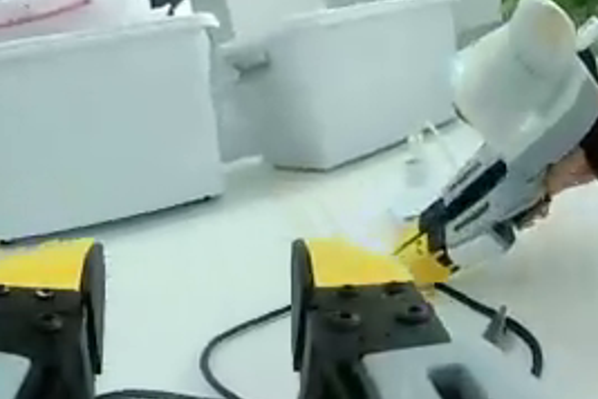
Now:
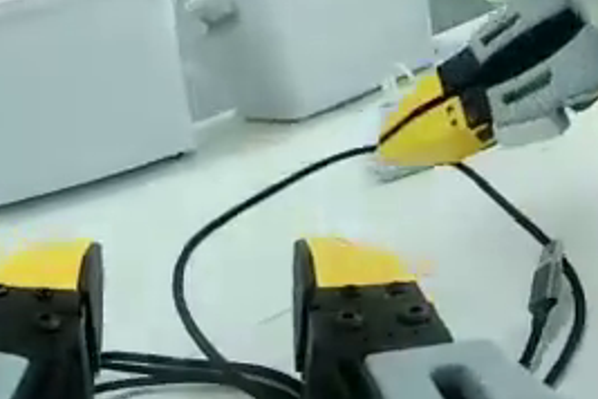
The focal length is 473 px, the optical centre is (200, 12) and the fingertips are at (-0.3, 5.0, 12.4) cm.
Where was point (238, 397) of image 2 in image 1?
out of view
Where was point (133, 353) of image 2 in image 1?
[152, 390]
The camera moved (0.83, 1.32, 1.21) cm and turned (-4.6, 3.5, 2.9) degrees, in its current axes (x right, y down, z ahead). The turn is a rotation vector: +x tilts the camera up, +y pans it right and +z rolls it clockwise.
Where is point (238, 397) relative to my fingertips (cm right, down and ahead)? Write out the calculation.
Same point in image 1: out of view, so can't triangulate
Depth ≈ 14.5 cm
Right of the camera ≈ 1.5 cm
Down from the camera ≈ 15.7 cm
Offset = (right, down, depth) - fingertips = (1.5, 15.7, 14.5) - (-0.3, 5.0, 12.4) = (1.8, 10.7, 2.1) cm
Between the fingers? no
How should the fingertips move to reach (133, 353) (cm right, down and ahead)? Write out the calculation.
Same point in image 1: (152, 390)
Lens distortion: too large to triangulate
Depth ≈ 18.8 cm
Right of the camera ≈ -3.3 cm
Down from the camera ≈ 16.8 cm
Offset = (right, down, depth) - fingertips = (-3.3, 16.8, 18.8) - (-0.3, 5.0, 12.4) = (-3.0, 11.8, 6.4) cm
Between the fingers? no
